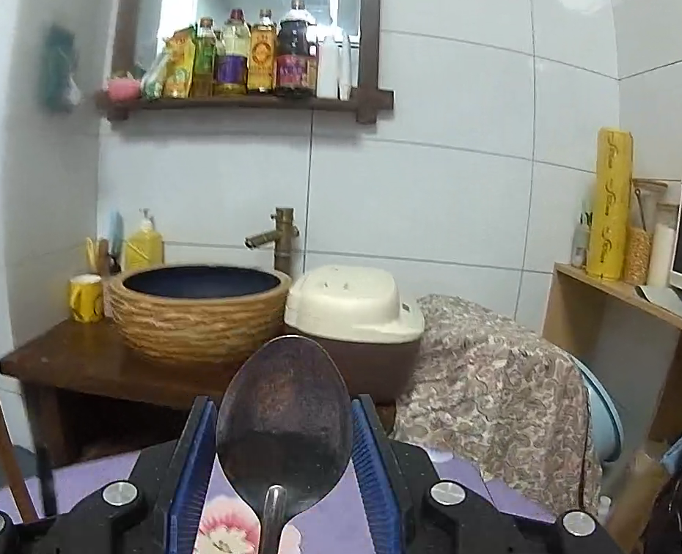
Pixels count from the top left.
As seen in the photo, which lies farther from the camera: the spot at pixel (551, 154) or the spot at pixel (83, 88)?
Answer: spot at pixel (551, 154)
Guess how far the spot at pixel (363, 118) is from the lens. Give it in m.
Answer: 1.046
Judge whether the spot at pixel (516, 20) lies more than 2 m away from the camera. True or false?
Answer: false
Find the depth of the spot at pixel (559, 55). Give it in m.
Answer: 1.033
Range to the spot at pixel (502, 221)? Give it in m.
Answer: 1.124
Depth estimate for the spot at pixel (598, 338), please. Give it in m.
Answer: 1.156
How far do you reckon the spot at pixel (598, 338) is from the spot at pixel (516, 20)? Give it in m.
Answer: 0.907
The spot at pixel (559, 55) from the spot at pixel (551, 154), distance? Give it in m.
Answer: 0.290
